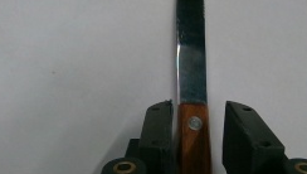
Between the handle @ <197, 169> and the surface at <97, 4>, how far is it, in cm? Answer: Approx. 10.4cm.
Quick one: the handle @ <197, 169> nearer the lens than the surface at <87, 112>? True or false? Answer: True.
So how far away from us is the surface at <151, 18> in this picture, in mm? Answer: Approx. 148mm.
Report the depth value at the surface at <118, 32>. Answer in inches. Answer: Approx. 5.6in.
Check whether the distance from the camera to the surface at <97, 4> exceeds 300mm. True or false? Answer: False.
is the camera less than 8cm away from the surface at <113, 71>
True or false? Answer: False.
